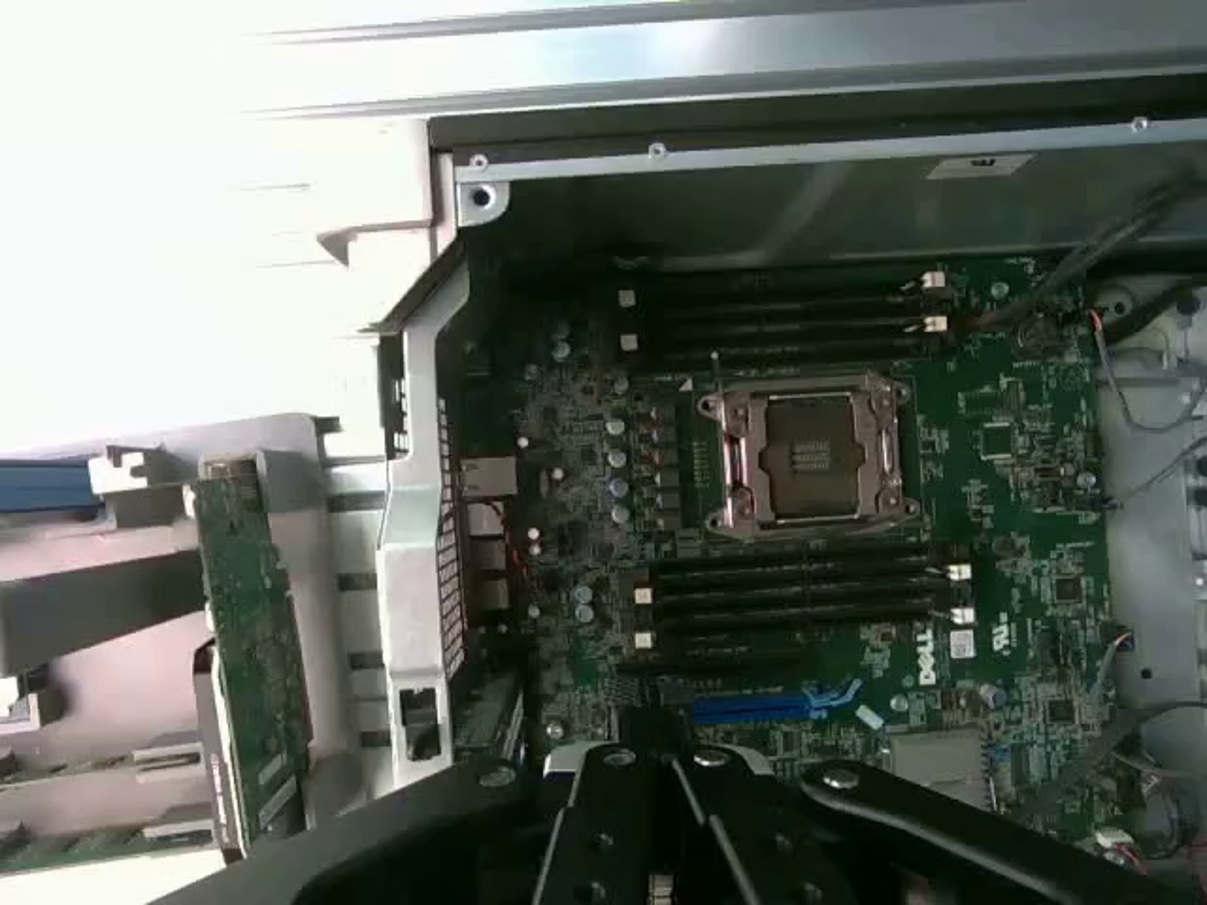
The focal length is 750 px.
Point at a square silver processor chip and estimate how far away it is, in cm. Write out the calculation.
Position in the image: (811, 453)
Opposite edges: (723, 463), (898, 448)
Apparent size = √((898 − 723)² + (463 − 448)²) = 176 px
Actual size ≈ 8.3 cm
Distance = focal length × actual size / apparent size = 750 × 8.3 / 176 = 35.4 cm
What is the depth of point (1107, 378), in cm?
35.5
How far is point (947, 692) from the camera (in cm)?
35.3
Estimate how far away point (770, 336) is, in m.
0.352
